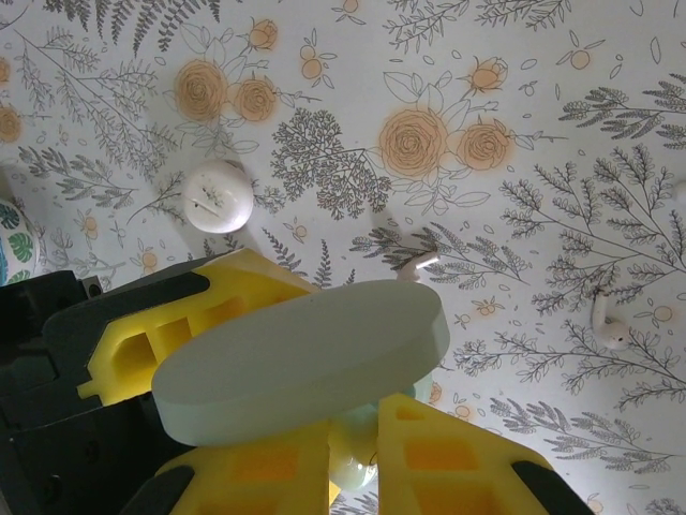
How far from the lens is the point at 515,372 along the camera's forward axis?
262mm

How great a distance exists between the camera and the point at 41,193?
1.088 feet

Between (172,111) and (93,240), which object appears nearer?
(172,111)

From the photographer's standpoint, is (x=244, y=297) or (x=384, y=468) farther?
(x=244, y=297)

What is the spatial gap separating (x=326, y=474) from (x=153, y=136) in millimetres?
295

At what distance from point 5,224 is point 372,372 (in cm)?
33.7

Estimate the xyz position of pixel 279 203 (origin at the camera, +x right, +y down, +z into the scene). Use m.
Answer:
(-0.045, -0.036, 0.282)

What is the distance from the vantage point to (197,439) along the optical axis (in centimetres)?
7.0

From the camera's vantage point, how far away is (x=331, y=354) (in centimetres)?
7.2

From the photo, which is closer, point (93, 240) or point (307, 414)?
point (307, 414)

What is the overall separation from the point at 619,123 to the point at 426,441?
0.23 meters

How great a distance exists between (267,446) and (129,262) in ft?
0.97

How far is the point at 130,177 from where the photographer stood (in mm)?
308

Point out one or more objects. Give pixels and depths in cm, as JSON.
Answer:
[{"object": "open lid", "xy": [306, 366], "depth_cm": 7.1}, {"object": "white oval case", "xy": [217, 195], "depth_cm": 26.9}, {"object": "earbud", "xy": [417, 266], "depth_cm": 26.2}]

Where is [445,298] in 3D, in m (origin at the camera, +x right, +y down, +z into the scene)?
(0.063, 0.026, 0.265)

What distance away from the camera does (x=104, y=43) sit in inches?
11.53

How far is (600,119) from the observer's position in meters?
0.23

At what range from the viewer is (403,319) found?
7.9cm
